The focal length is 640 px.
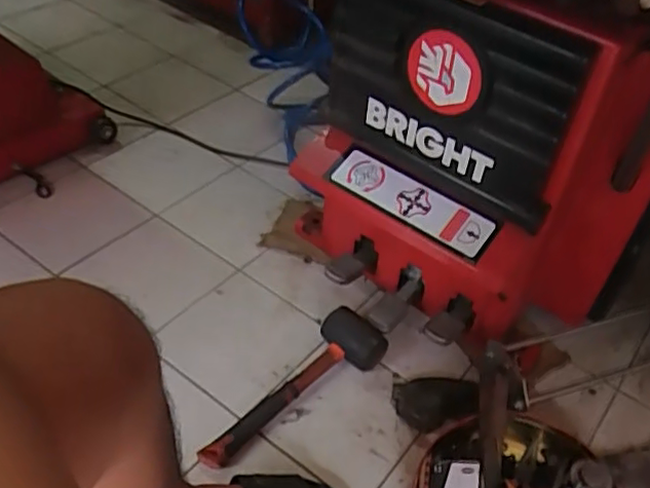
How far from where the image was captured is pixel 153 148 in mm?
1250

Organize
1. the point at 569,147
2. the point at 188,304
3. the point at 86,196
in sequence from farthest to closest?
the point at 86,196, the point at 188,304, the point at 569,147

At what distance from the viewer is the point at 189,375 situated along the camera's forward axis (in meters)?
0.891

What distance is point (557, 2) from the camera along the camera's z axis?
674 mm

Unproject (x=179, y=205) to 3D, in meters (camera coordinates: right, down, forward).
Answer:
(-0.253, -0.066, 1.147)

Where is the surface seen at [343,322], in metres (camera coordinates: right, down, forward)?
(0.028, 0.113, 0.923)

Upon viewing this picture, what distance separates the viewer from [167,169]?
4.094ft

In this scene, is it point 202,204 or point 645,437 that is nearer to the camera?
point 645,437

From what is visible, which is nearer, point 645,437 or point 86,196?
point 645,437

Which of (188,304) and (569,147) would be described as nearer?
(569,147)

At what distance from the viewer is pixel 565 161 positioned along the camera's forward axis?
0.707m

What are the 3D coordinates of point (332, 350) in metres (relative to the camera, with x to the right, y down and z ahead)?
(0.011, 0.150, 0.897)

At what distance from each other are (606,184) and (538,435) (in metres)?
0.345

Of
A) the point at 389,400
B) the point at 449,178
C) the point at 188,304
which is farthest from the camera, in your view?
the point at 188,304

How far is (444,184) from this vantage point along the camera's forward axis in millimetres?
802

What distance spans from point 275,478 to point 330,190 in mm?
372

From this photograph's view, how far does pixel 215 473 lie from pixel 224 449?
0.031 metres

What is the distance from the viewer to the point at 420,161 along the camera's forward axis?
0.812 metres

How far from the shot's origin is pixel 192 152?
4.127 feet

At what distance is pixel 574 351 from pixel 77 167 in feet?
2.978

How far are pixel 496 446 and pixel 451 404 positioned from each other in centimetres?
10.3

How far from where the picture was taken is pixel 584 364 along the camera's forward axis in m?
0.974

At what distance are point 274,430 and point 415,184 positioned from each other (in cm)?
37.3
